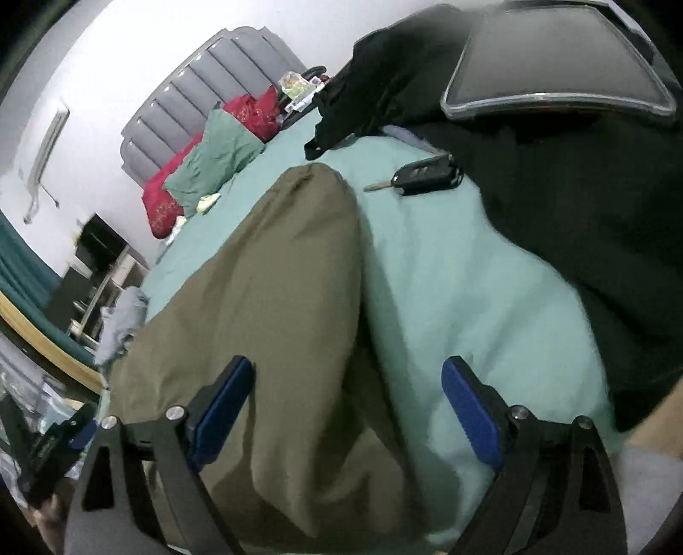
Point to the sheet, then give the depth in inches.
(461, 290), 5.3 in
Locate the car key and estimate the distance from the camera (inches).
(423, 173), 7.4 in
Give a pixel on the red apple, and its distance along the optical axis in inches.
No red apple visible
